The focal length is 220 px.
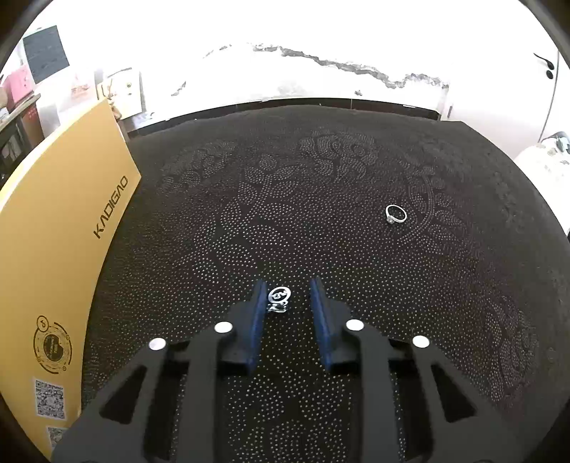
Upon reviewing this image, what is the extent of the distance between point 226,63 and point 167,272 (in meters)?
1.408

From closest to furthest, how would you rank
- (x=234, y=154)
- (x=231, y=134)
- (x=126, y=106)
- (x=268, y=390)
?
(x=268, y=390)
(x=234, y=154)
(x=231, y=134)
(x=126, y=106)

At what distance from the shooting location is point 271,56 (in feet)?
3.339

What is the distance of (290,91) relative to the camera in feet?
4.002

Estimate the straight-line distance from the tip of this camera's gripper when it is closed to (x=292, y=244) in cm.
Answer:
3.2

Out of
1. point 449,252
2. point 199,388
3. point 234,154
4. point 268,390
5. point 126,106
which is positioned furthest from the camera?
point 126,106

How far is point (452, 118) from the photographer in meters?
1.151

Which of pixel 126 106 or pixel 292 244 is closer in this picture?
pixel 292 244

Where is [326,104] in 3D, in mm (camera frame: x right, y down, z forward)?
(272, -865, 1295)

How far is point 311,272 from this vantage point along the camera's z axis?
0.134 meters

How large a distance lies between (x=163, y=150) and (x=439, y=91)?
193.4 cm

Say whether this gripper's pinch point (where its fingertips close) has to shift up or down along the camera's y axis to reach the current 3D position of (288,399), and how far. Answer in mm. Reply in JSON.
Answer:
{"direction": "down", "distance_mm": 50}

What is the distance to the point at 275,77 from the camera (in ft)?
3.721

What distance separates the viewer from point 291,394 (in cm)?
8.9

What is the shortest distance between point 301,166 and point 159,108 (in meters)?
1.520

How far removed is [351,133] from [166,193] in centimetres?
22.6

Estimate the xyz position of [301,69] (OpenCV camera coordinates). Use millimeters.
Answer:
(92, -1016, 1105)

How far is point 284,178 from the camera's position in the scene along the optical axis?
19.2 cm

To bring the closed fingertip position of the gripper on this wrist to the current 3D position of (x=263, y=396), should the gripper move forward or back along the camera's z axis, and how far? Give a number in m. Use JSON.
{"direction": "back", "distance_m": 0.042}

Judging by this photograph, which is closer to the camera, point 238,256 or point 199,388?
point 199,388

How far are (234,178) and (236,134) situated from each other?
9.5 cm

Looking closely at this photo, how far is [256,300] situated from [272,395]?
0.053 metres

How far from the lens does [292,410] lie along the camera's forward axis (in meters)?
0.083

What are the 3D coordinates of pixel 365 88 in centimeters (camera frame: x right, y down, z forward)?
(54.5, -98.8, 121.0)

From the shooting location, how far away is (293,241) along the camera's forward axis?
149 mm

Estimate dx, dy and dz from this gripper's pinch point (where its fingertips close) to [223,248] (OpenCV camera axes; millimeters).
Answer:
(-43, -23, 16)

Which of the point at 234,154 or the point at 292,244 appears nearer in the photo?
the point at 292,244
